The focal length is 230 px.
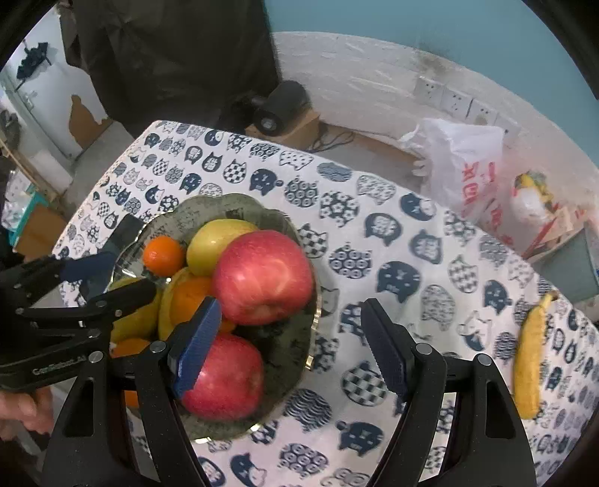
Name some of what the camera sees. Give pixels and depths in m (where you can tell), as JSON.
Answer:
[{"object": "tablecloth", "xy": [412, 244], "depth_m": 0.197}, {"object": "bowl", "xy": [240, 206], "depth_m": 0.226}, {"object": "white plastic bag", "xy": [464, 169], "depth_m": 0.427}, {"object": "loose banana", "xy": [530, 360]}, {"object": "red apple", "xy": [225, 378], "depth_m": 0.127}, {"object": "black speaker", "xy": [279, 109], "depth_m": 0.654}]

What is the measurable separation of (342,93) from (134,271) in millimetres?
778

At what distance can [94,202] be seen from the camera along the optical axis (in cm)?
34.1

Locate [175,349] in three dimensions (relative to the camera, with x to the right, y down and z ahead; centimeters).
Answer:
(-4.2, 3.9, 7.2)

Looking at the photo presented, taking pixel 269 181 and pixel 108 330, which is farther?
pixel 269 181

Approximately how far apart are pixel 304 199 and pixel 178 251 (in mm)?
151

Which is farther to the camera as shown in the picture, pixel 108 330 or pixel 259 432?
pixel 259 432

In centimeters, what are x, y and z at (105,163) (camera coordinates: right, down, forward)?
(-131.1, -56.5, 119.1)

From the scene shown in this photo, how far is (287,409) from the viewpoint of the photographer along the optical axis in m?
0.156

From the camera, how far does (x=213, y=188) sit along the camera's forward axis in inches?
12.00

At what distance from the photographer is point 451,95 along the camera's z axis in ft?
1.379

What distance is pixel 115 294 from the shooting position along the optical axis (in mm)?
111

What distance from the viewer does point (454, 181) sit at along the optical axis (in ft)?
1.503

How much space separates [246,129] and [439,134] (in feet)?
2.063

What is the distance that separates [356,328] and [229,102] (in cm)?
73.7

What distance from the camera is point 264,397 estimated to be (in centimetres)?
14.4

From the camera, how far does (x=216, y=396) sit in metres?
0.122

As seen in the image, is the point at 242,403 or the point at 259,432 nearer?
the point at 242,403
